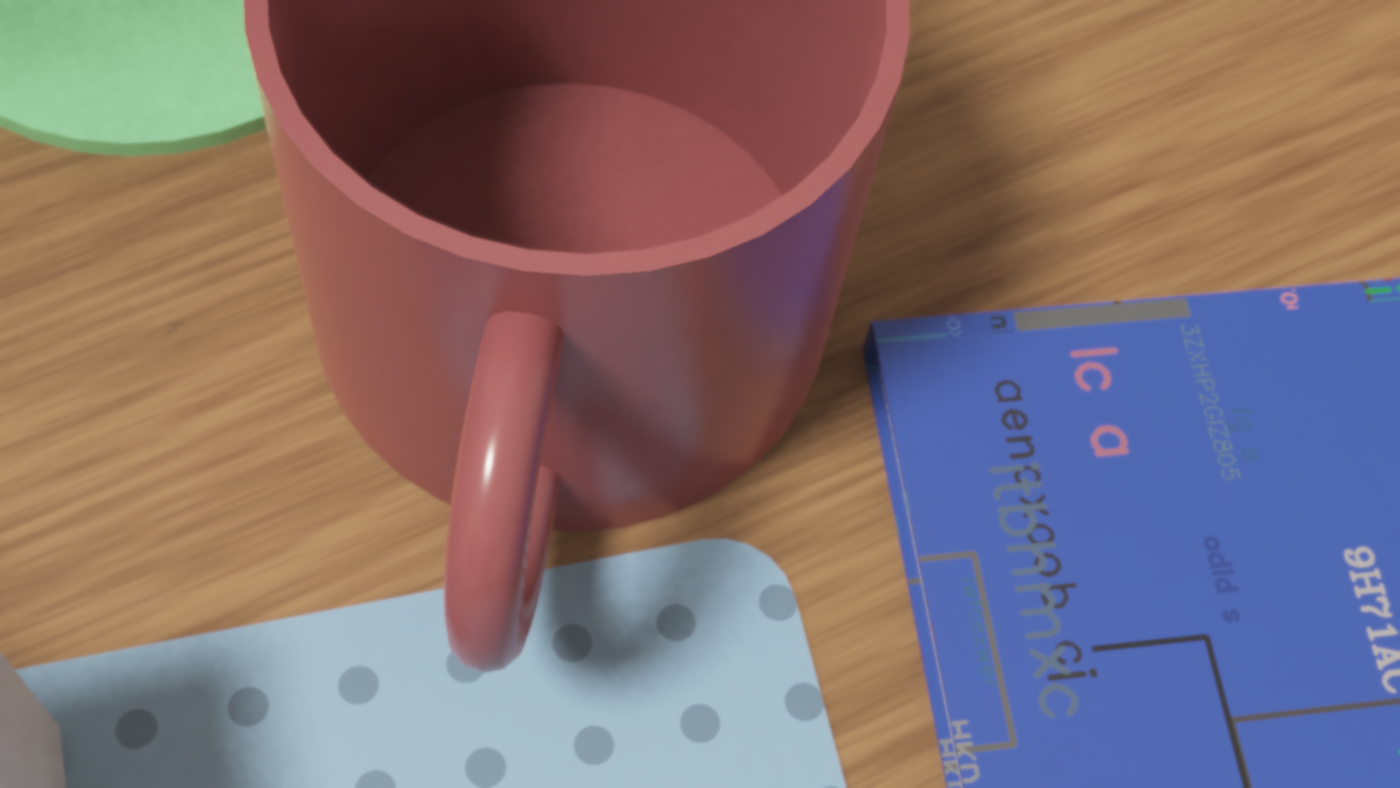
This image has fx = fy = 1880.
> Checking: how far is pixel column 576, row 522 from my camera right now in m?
0.292 meters
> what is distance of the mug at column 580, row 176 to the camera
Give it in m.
0.321 meters
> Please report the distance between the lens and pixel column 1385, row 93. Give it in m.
0.347 meters
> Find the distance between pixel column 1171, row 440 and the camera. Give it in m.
0.300 meters
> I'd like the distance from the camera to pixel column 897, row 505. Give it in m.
0.301 meters
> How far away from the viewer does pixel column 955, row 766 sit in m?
0.283 meters
